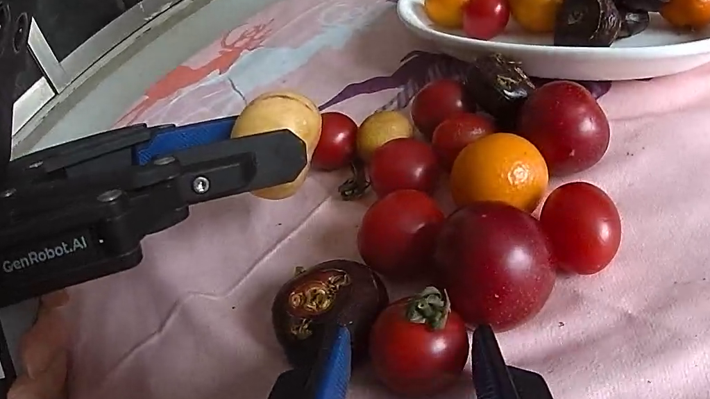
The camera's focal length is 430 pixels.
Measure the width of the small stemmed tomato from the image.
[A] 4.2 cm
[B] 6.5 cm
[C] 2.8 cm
C
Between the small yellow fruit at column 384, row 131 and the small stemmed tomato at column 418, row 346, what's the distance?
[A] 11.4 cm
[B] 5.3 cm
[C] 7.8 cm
A
